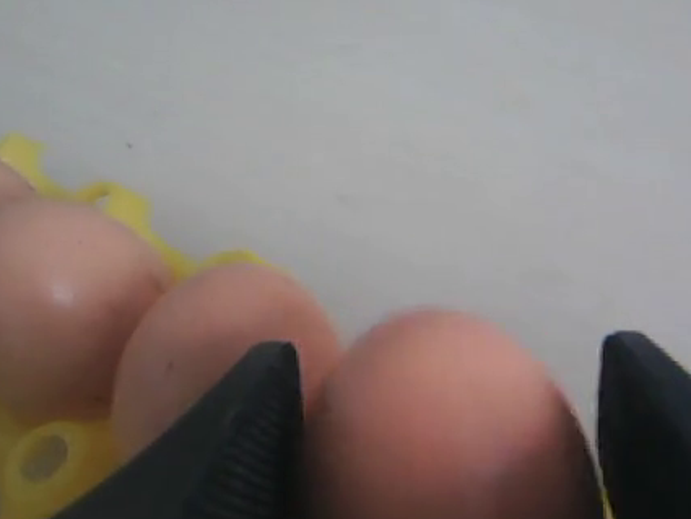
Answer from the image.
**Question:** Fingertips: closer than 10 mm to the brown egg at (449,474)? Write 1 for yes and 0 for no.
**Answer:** 0

